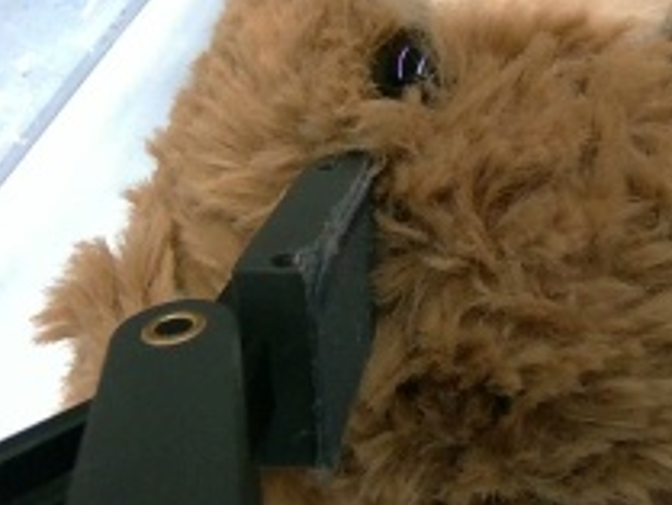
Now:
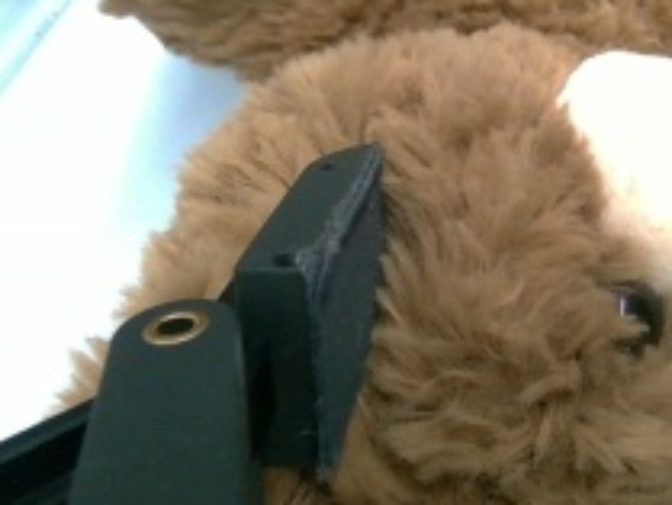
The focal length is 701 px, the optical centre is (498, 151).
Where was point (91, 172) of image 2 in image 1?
hidden
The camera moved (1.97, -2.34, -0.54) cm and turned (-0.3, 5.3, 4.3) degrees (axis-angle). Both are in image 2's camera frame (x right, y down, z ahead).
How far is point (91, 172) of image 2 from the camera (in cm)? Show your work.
In image 1: hidden, so can't triangulate
Depth by eye ≈ 23.4 cm
